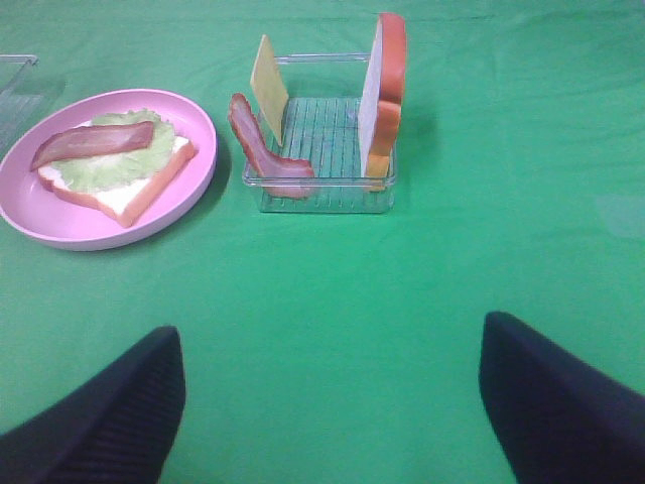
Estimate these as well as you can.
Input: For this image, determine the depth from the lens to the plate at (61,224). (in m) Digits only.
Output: 0.464
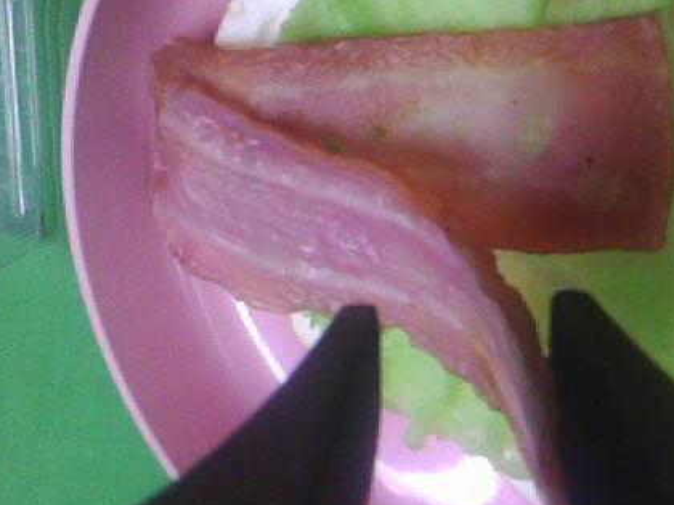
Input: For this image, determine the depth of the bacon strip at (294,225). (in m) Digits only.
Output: 0.156
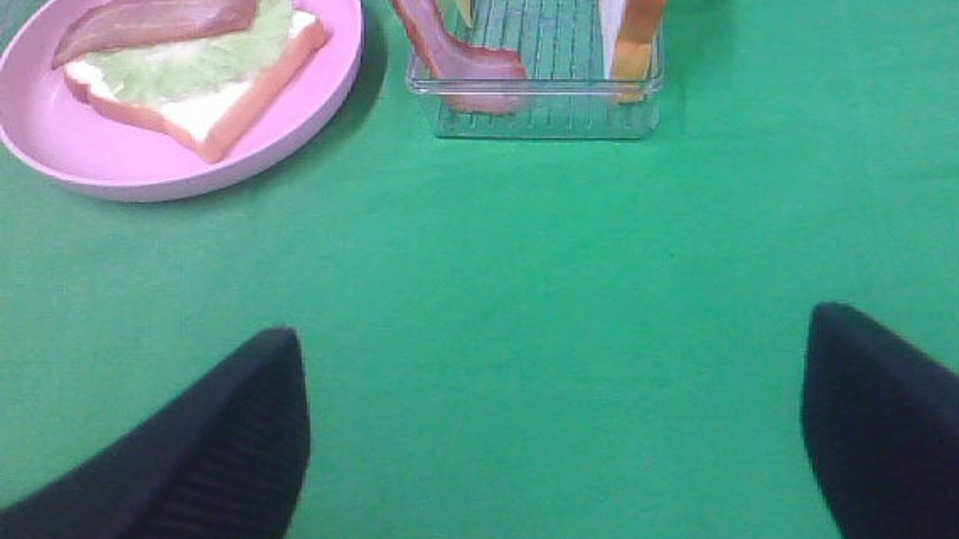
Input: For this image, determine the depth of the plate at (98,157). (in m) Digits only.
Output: 0.464
